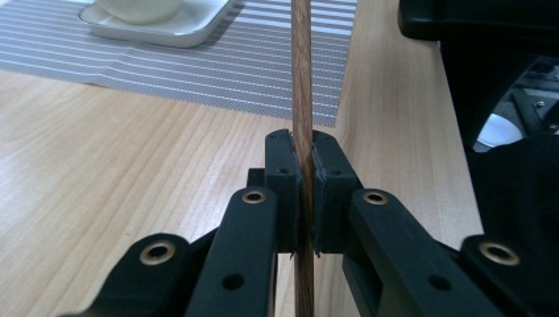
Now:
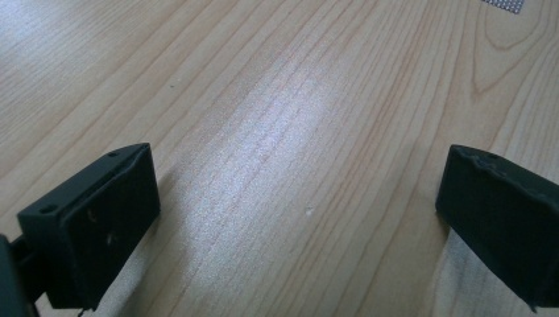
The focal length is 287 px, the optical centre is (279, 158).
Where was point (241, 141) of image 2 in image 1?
hidden
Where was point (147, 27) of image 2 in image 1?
[102, 197]
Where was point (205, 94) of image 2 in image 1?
[151, 233]
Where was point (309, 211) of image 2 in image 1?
hidden
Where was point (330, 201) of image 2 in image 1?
hidden
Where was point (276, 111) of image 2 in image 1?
[200, 231]
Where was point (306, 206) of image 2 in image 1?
hidden
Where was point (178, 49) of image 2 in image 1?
[127, 207]
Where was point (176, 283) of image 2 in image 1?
out of view
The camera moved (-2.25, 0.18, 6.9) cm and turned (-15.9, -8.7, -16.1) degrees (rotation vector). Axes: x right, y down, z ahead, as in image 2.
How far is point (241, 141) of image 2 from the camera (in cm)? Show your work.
Match in image 1: hidden, so can't triangulate
Depth: about 10.6 cm
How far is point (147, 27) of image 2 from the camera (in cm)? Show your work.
Match in image 1: (102, 197)
Lens distortion: small
With the camera's turn undone = (102, 197) rotated by (15.9, 8.7, 16.1) degrees = (161, 76)
Parallax in y = 76 - 27 = 49 px
Pixels from centre = 76 - 158 = -82 px
Depth = (focal length * move down - pixels from centre * move ahead) / parallax = (287 * 0.18 - (-82) * 6.9) / 49 = (51.66 - (-565.8)) / 49 = 617.46 / 49 = 12.6 cm
